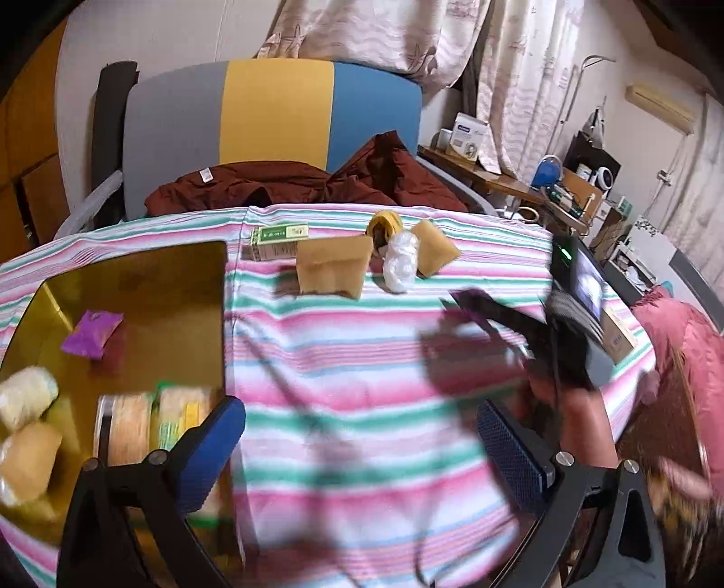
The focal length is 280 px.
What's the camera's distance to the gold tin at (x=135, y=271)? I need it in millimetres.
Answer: About 230 millimetres
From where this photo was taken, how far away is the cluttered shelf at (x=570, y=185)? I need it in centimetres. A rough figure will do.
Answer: About 159 centimetres
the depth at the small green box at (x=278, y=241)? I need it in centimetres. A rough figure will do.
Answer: About 31 centimetres
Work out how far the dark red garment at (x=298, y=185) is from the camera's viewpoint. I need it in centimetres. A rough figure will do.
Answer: About 83 centimetres
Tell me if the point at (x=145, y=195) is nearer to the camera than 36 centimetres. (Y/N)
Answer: N
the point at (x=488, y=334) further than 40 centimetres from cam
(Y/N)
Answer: N
